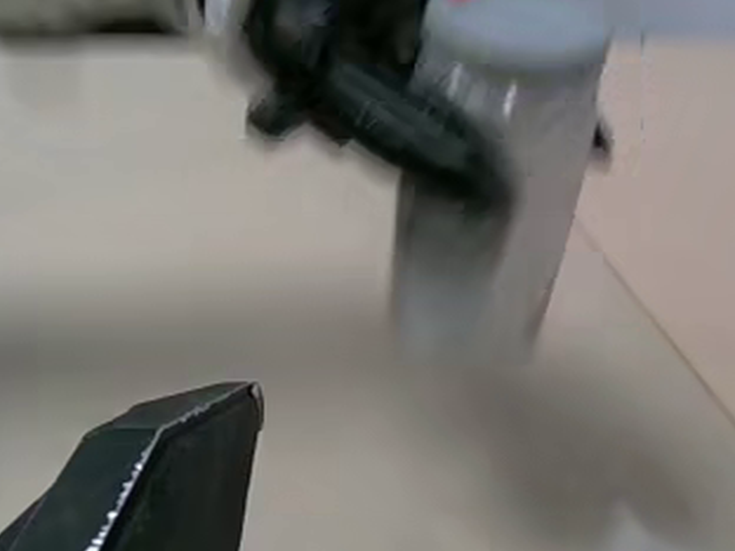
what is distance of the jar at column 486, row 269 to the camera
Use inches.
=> 10.8 inches.
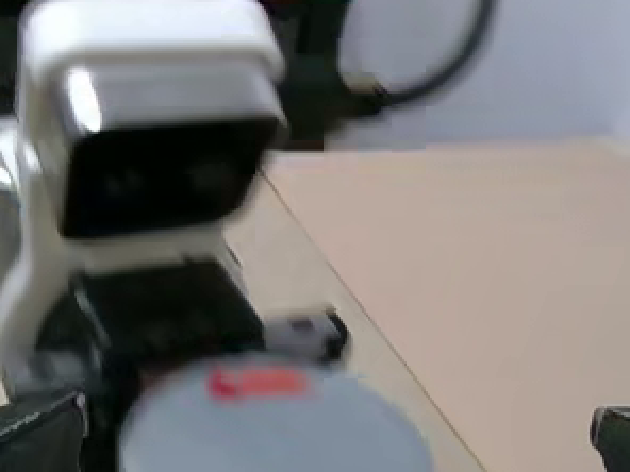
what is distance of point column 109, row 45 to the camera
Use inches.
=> 6.0 inches.
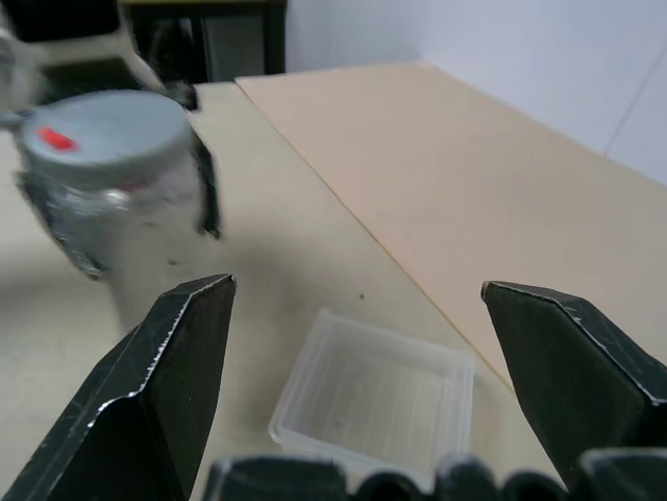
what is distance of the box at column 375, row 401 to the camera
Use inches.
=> 10.3 inches.
